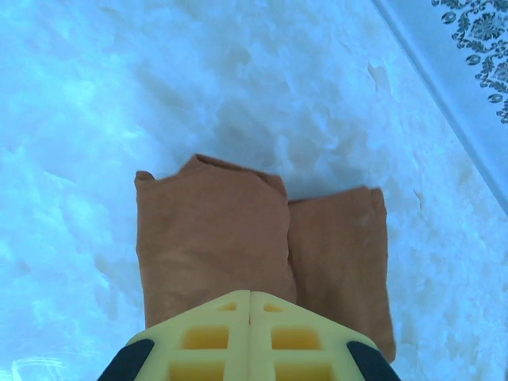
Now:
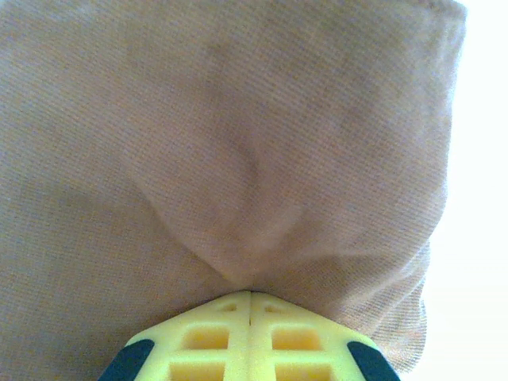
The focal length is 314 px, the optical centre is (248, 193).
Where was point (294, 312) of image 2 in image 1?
moved
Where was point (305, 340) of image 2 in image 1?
moved
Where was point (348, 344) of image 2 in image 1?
on the gripper
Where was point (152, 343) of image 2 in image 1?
on the gripper
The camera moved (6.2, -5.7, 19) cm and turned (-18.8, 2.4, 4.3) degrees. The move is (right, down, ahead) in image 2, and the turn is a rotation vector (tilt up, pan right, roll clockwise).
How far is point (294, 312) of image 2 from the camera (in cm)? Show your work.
Same point in image 1: it moved, so can't triangulate
Depth by eye ≈ 7.8 cm
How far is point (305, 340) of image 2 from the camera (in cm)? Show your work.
Same point in image 1: it moved, so can't triangulate
Depth by eye ≈ 7.3 cm
